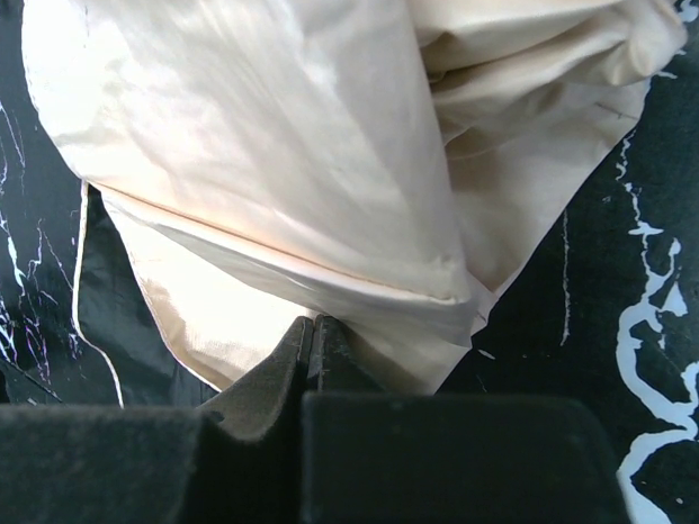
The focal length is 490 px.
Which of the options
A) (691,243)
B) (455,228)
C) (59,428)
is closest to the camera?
(59,428)

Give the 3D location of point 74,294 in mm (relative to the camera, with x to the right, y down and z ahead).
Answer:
(-137, 16, 239)

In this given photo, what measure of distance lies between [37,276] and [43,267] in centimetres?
1.1

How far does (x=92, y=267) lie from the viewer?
0.223 metres

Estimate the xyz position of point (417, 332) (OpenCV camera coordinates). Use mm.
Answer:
(18, 18, 128)

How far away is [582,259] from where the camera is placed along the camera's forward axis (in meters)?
0.107

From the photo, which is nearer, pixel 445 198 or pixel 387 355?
pixel 445 198

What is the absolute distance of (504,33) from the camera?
0.312 feet

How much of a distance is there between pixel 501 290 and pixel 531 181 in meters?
0.027

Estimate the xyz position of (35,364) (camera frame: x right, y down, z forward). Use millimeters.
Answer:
(-195, 64, 295)

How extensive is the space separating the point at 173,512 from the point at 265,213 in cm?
10.8

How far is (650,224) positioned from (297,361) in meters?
0.077

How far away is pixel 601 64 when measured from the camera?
0.092 metres

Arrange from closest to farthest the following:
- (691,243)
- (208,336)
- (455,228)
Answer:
(691,243) → (455,228) → (208,336)

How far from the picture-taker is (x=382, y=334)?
132mm

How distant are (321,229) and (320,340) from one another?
2.8 centimetres

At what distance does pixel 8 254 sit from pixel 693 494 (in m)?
0.321

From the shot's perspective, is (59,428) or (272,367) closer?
(59,428)

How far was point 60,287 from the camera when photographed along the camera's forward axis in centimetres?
24.6

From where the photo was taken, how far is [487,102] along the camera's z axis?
10.2 cm

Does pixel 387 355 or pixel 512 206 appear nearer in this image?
pixel 512 206

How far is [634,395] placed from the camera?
0.109 meters

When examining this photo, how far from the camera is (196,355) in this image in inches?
7.09
